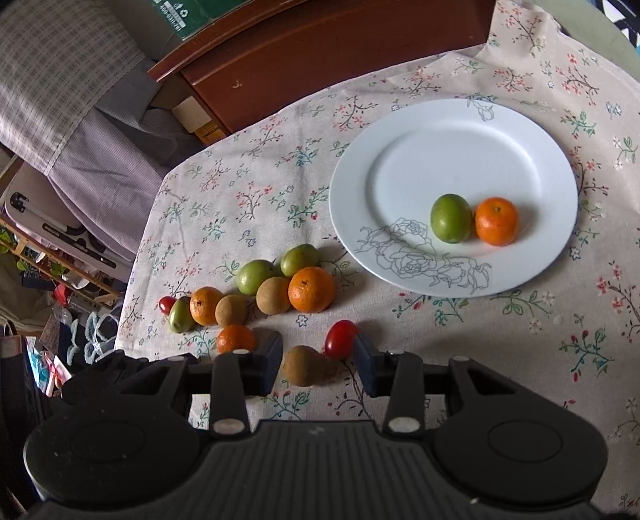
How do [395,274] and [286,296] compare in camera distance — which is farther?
[286,296]

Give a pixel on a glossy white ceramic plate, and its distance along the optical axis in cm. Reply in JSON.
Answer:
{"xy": [500, 136], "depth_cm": 20.6}

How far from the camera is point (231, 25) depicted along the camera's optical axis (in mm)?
249

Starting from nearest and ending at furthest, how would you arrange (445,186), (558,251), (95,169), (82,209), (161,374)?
(161,374)
(558,251)
(445,186)
(95,169)
(82,209)

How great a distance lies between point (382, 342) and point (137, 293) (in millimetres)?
305

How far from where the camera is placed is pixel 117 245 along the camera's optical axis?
683 millimetres

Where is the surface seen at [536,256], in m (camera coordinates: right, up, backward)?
(0.139, 0.008, -0.151)

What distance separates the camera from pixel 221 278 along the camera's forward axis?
28.0cm

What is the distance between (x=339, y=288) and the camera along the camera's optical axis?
0.219 meters

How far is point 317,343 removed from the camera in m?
0.205

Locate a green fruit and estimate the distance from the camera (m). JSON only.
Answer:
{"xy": [451, 218], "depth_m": 0.172}

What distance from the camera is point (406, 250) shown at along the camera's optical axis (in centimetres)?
19.8

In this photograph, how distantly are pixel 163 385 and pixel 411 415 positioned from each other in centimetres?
6.4

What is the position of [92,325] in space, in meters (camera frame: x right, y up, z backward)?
(-0.632, -0.159, -0.659)

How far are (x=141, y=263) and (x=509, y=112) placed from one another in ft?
1.525

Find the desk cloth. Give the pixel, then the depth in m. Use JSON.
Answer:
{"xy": [260, 188], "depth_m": 0.315}

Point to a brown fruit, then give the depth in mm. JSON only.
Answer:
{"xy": [303, 365], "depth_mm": 179}

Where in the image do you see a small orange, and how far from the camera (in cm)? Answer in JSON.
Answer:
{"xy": [496, 221], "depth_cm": 15.9}

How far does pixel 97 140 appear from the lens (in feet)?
1.447

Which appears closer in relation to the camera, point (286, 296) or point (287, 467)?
point (287, 467)

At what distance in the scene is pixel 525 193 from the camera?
0.178 m

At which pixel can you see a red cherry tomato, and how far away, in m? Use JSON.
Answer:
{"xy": [340, 339], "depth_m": 0.185}

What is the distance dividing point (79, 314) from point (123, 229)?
29.77 inches
